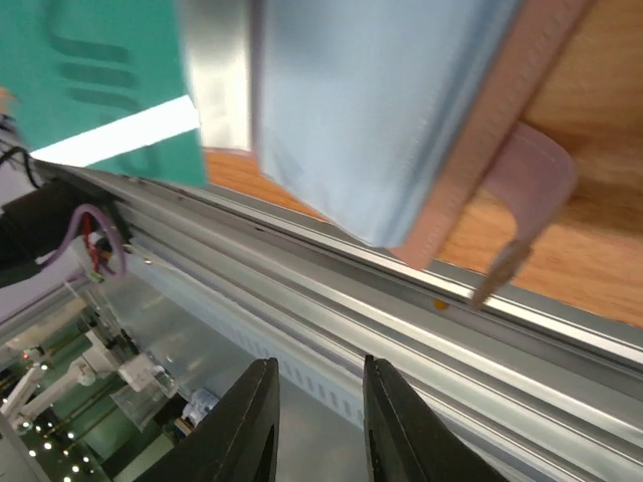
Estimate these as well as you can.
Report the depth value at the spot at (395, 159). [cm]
~11.3 centimetres

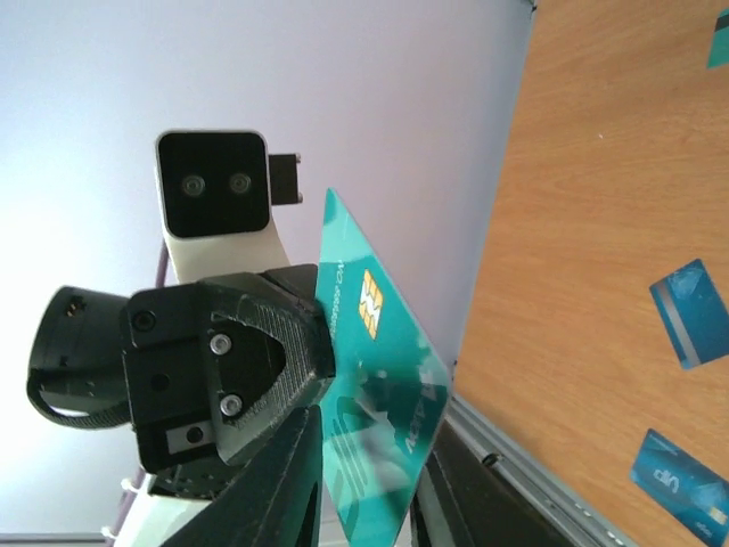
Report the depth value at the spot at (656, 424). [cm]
~39.9 centimetres

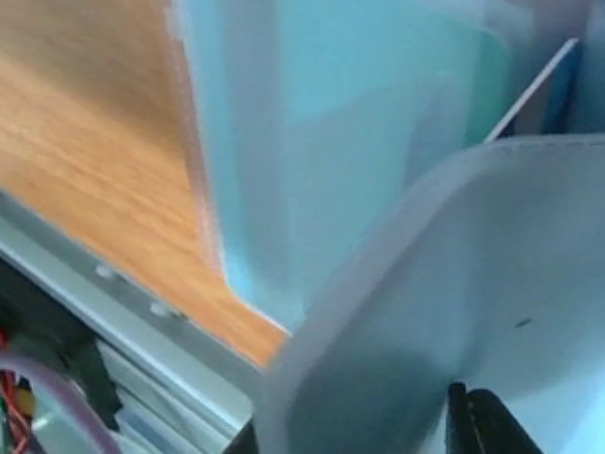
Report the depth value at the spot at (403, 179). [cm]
~11.2 centimetres

